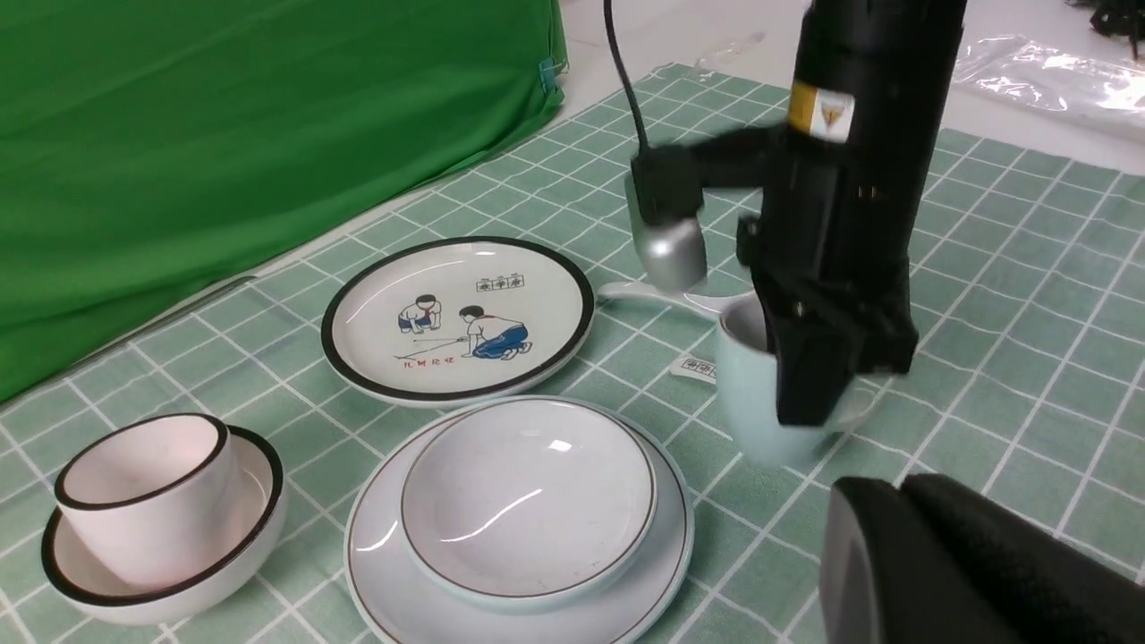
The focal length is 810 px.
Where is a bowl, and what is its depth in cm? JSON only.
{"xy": [530, 479], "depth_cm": 44.6}
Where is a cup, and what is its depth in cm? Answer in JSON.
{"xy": [148, 497], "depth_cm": 35.4}
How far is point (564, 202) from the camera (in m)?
0.722
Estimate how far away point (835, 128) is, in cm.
30.0
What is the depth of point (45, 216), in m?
0.541
